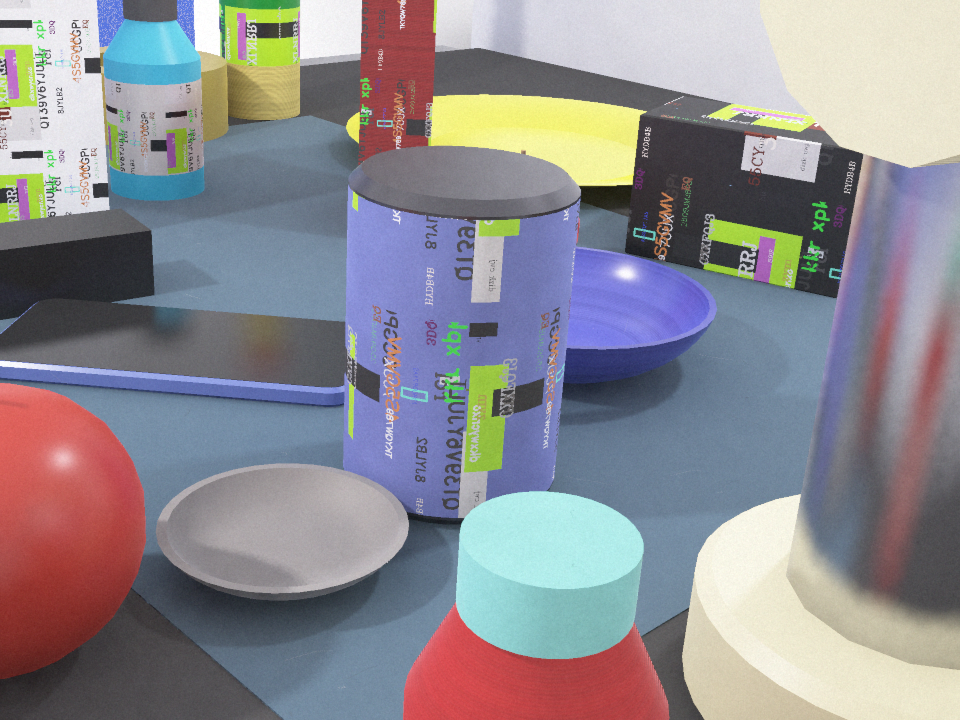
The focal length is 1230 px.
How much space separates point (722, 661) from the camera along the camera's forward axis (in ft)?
1.00

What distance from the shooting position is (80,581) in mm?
298

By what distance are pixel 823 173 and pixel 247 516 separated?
36.0cm

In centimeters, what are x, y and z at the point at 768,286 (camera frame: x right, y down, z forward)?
(15.1, -3.8, 64.3)

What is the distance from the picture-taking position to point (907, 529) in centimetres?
28.2

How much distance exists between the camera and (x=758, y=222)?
638 mm

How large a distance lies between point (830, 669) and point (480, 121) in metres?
0.70

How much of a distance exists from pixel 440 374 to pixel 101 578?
0.396 ft

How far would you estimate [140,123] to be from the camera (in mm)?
701

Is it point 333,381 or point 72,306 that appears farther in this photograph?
point 72,306

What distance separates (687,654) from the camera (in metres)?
0.33

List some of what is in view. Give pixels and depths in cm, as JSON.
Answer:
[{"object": "phone", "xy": [177, 352], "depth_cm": 49.9}, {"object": "bowl", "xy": [282, 530], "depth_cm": 38.7}]

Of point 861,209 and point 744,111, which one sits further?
point 744,111

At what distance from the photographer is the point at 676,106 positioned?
2.213ft

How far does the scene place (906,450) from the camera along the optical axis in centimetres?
27.6

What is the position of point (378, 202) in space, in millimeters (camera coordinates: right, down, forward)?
(-30, -47, 367)

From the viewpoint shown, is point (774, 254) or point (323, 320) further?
point (774, 254)

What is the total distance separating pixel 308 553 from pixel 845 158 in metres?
0.36
